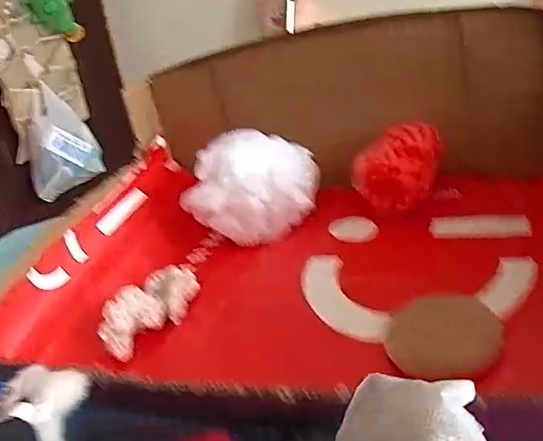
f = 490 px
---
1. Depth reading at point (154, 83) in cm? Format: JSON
{"estimate_cm": 44.4}
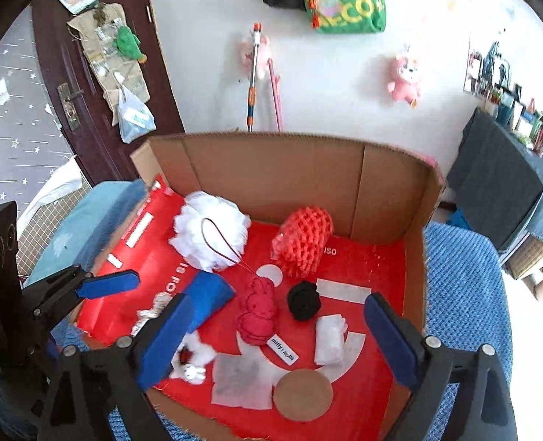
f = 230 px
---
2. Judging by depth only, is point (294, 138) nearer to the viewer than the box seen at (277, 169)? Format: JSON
{"estimate": true}
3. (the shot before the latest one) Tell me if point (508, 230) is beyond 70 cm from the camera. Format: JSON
{"estimate": false}
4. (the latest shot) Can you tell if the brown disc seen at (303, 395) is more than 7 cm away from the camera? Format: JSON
{"estimate": true}
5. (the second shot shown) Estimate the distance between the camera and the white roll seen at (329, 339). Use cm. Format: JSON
{"estimate_cm": 18.4}
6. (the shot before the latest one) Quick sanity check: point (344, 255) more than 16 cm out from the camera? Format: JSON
{"estimate": true}
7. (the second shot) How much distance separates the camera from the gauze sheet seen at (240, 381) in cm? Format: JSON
{"estimate_cm": 17.3}
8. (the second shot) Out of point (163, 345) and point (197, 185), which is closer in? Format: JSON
{"estimate": "point (163, 345)"}
